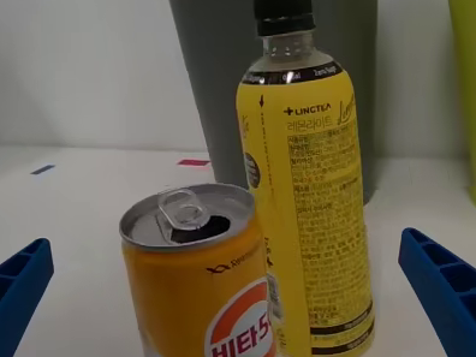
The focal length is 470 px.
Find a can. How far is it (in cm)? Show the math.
Pixel: (210, 325)
Edge pixels: (144, 356), (271, 334)
Apparent size = √((271 - 144)² + (356 - 334)²) = 129 px
Real size ≈ 4.7 cm
Distance = focal length · real size / apparent size = 470 · 4.7 / 129 = 17.1 cm
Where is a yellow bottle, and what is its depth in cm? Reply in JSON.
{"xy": [304, 200], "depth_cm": 23.7}
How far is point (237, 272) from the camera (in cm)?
15.8
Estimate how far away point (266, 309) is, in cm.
17.0
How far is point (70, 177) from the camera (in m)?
0.662
